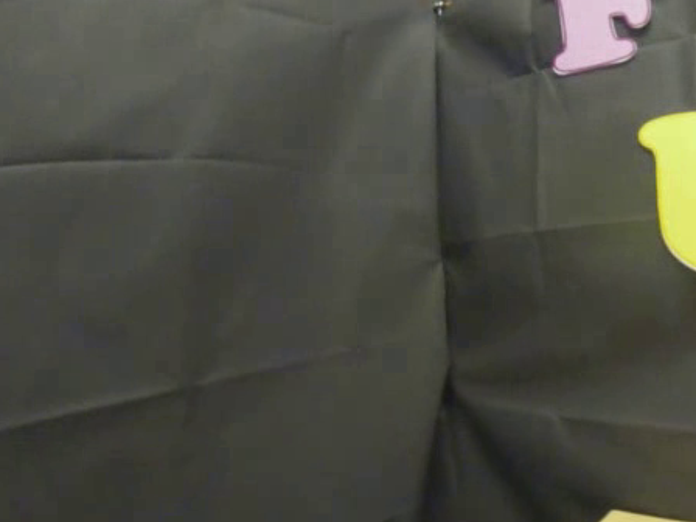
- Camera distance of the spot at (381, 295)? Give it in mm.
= 1089
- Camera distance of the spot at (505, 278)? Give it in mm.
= 997
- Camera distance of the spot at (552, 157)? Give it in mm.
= 948
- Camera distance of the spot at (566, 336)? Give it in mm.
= 855
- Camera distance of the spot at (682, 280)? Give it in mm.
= 684
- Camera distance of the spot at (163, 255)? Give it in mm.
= 858
